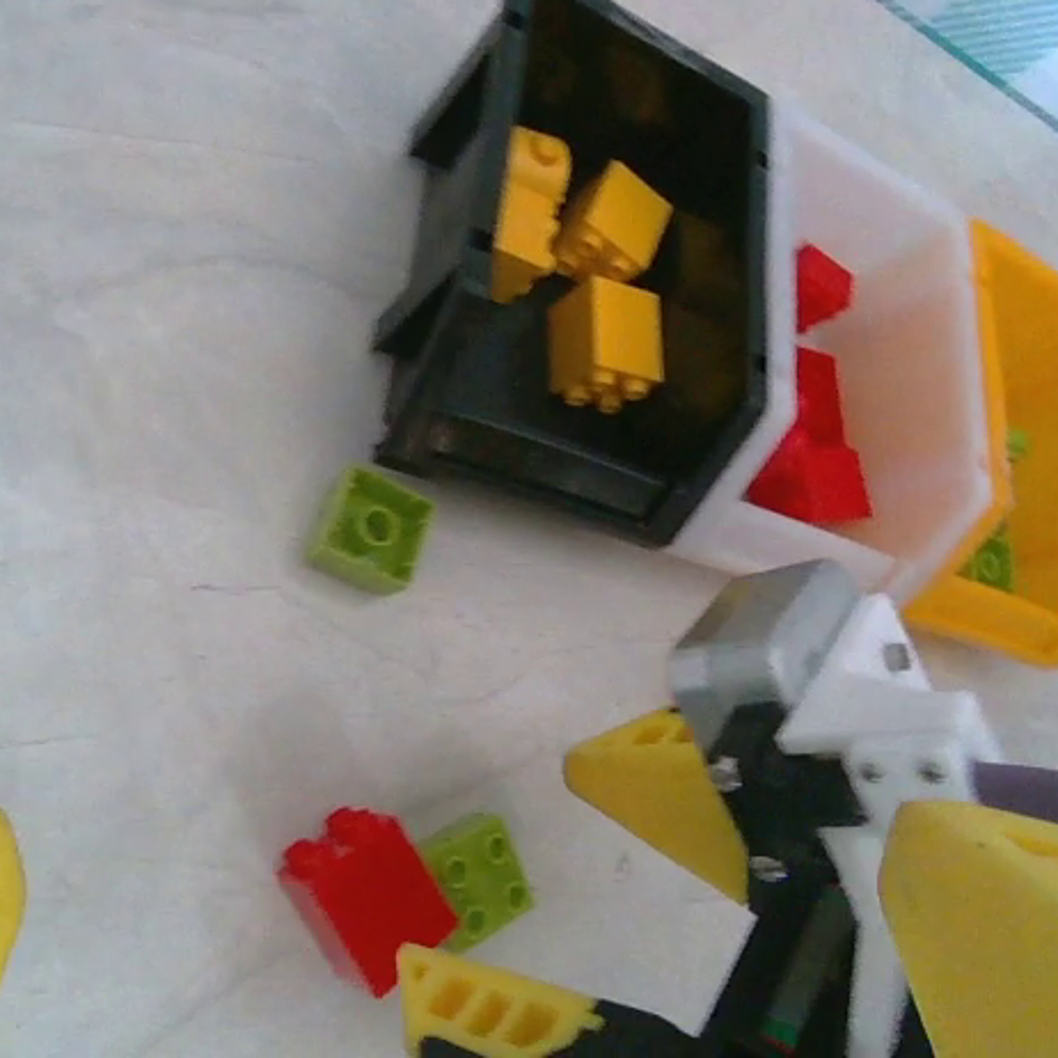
Q1. To get the red lego at (360, 887) more centred, should the arm rotate the camera a bit left?
A1. yes

Q2. If you crop this photo a little at a time from the top edge, which of the lime green lego at (367, 541) or the red lego at (360, 887) gets cut off first?
A2. the lime green lego

Q3. For someone looking through this camera's viewfinder, is the lime green lego at (367, 541) on their left or right?
A3. left

Q4. After applying np.flipud to the image, which would appear lower, the lime green lego at (367, 541) or the red lego at (360, 887)?
A4. the lime green lego

